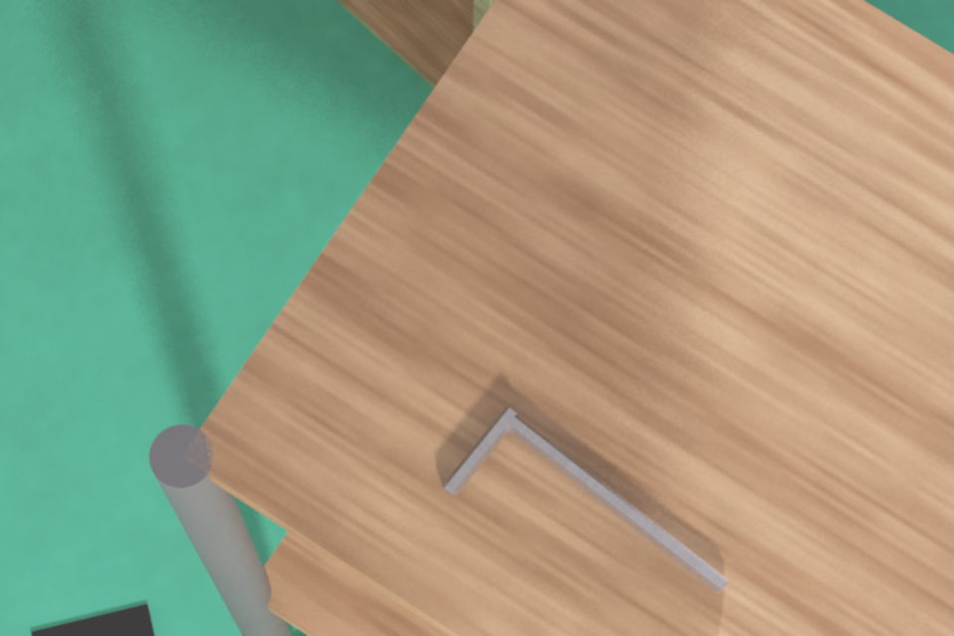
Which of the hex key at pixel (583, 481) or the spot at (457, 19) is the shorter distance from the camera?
hex key at pixel (583, 481)
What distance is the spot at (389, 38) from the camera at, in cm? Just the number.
144
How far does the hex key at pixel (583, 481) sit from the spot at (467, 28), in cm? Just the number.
65
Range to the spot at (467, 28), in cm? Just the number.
145
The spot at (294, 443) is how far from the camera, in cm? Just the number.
83
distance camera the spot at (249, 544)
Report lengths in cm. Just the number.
98
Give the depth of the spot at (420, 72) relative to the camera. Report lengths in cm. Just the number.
144
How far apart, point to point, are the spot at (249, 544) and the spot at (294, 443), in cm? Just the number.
16
